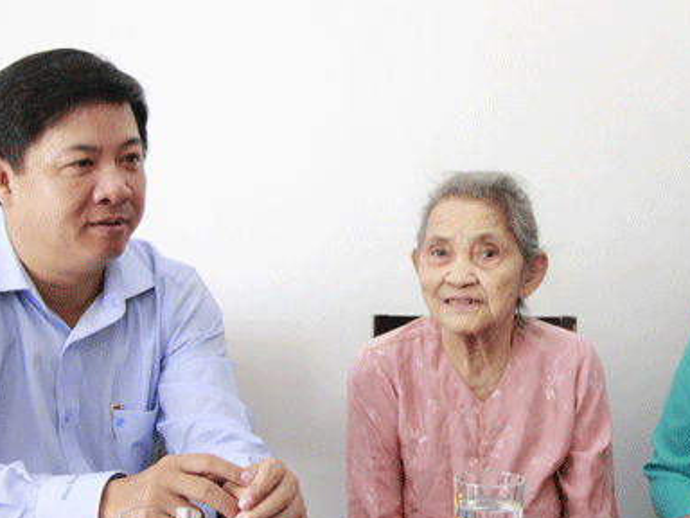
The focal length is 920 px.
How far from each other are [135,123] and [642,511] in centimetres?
150

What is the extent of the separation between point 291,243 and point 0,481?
1040mm

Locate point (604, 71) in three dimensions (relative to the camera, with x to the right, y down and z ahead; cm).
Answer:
(61, -44, 212)

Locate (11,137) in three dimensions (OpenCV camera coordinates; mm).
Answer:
(-527, -192, 1511)

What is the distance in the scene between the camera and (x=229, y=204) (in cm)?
211

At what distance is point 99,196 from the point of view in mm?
1503

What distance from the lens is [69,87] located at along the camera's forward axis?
149cm

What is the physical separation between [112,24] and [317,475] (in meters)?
1.12

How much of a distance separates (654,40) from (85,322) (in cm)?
143

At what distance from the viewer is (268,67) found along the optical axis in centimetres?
210

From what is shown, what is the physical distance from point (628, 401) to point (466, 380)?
615 millimetres

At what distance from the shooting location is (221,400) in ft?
5.01

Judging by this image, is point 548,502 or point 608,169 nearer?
point 548,502

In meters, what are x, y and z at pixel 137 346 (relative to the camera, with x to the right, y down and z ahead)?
(-0.35, 0.15, 1.61)

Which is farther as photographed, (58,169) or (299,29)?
(299,29)

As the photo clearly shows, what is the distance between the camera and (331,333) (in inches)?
84.6

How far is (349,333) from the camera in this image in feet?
7.07

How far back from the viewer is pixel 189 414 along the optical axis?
4.93ft

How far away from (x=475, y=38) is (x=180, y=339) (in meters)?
0.99

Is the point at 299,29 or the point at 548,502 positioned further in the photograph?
the point at 299,29

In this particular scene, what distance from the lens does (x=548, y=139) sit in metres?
2.13
